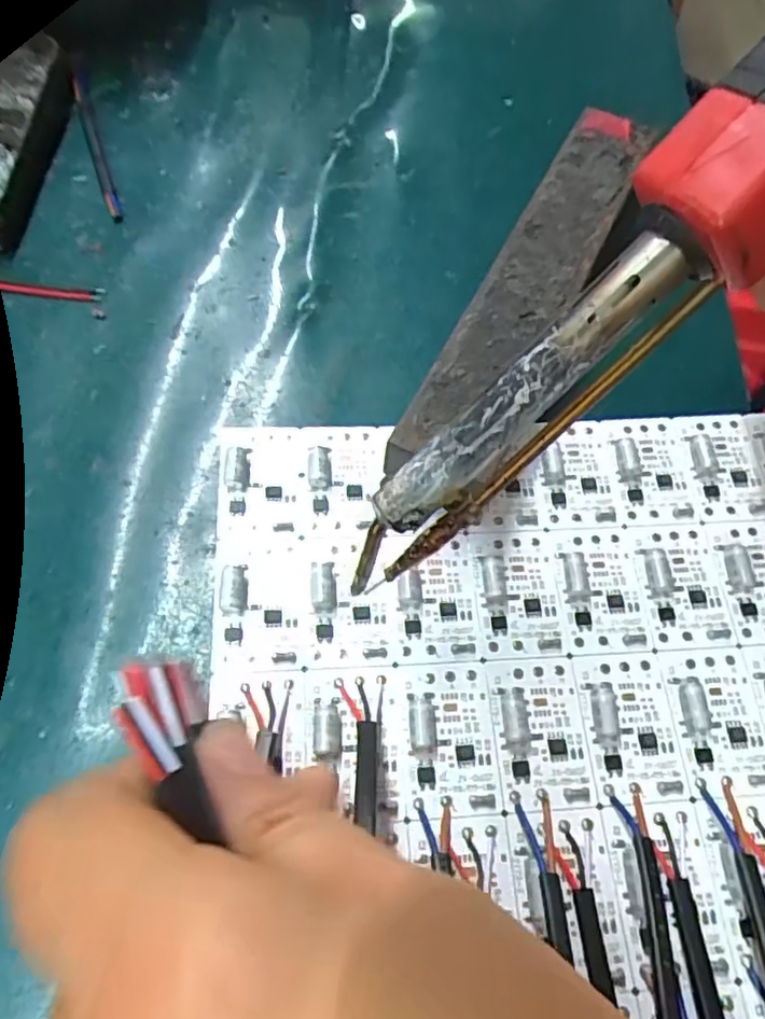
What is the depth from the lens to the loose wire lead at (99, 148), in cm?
27.1
